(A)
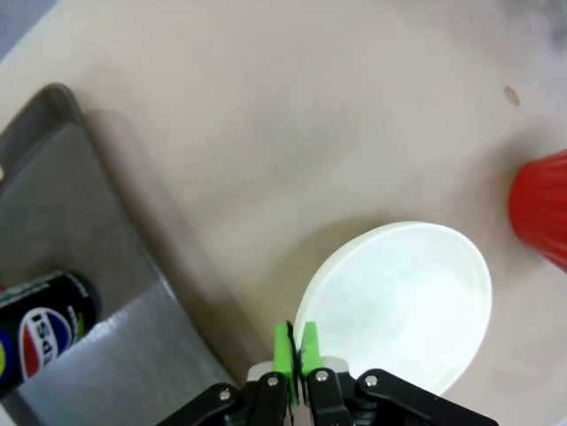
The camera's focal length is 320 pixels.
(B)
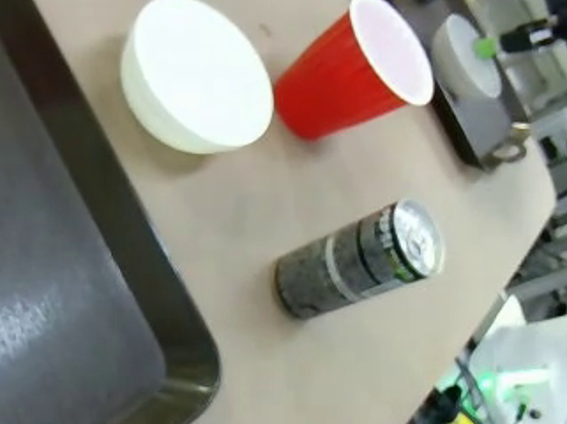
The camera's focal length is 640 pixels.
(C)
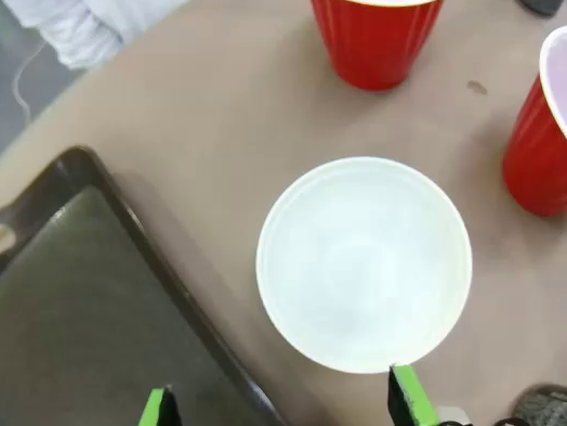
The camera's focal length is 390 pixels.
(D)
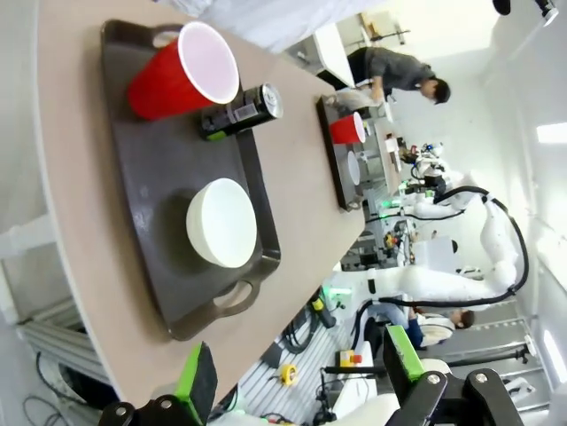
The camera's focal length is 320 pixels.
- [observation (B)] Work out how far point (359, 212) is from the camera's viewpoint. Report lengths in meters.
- about 0.570 m
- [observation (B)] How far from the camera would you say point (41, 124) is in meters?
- about 0.358 m
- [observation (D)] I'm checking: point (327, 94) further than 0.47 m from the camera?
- yes
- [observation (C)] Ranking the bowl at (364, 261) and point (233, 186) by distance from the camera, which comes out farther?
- point (233, 186)
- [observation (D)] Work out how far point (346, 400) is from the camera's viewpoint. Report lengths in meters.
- about 1.008 m
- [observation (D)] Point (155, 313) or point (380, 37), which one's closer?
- point (155, 313)
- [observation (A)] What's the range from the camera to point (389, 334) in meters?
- about 0.156 m
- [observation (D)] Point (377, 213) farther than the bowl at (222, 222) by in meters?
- about 2.459 m
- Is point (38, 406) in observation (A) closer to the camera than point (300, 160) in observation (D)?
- yes
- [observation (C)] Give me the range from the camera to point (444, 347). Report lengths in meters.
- about 0.222 m
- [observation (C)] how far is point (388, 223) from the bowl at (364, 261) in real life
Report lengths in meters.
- about 0.030 m
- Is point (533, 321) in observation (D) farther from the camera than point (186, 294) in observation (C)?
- yes
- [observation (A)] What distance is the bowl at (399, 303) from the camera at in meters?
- about 0.153 m
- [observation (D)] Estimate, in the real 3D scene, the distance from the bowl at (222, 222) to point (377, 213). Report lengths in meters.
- about 2.628 m
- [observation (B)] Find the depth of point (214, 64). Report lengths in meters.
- about 0.421 m
